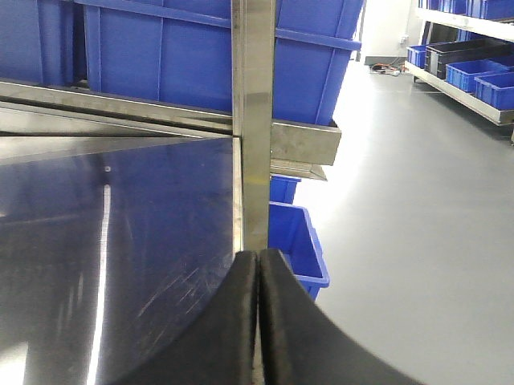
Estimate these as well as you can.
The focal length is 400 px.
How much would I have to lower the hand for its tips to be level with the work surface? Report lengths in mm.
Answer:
The tips are 147 mm up.
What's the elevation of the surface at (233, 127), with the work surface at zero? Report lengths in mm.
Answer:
It's 21 mm up.
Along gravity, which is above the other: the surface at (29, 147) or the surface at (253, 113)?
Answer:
It's the surface at (253, 113).
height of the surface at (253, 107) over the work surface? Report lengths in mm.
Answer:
It's 58 mm up.
